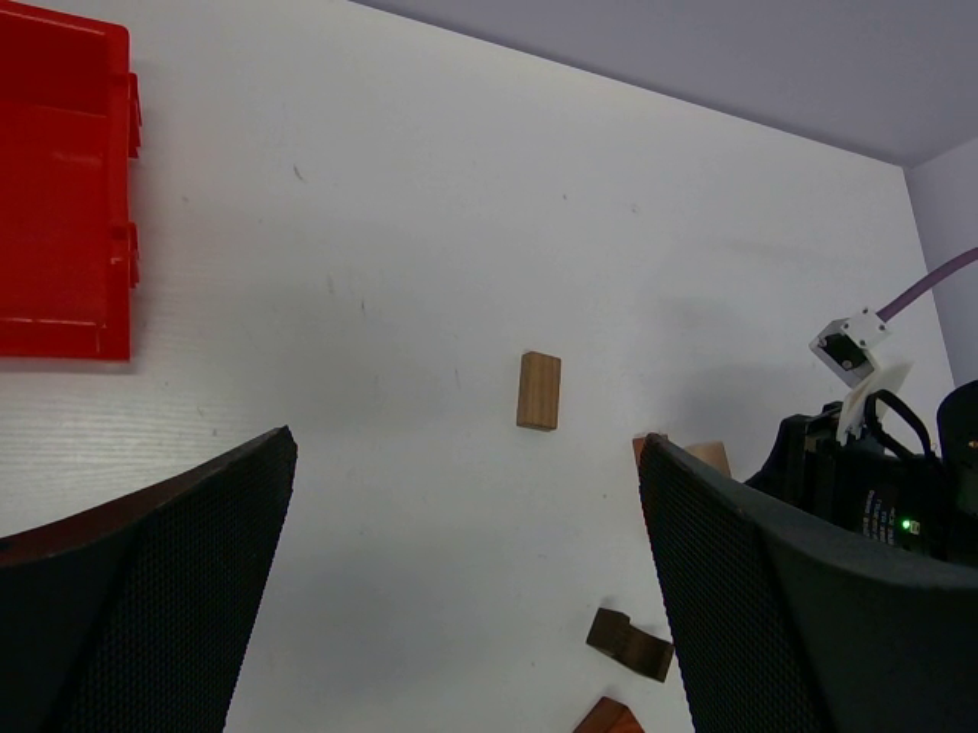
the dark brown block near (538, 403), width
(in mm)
32

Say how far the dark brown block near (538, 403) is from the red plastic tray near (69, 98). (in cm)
37.5

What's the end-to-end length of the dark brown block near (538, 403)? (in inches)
2.4

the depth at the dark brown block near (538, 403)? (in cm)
47.7

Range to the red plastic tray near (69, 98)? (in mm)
368

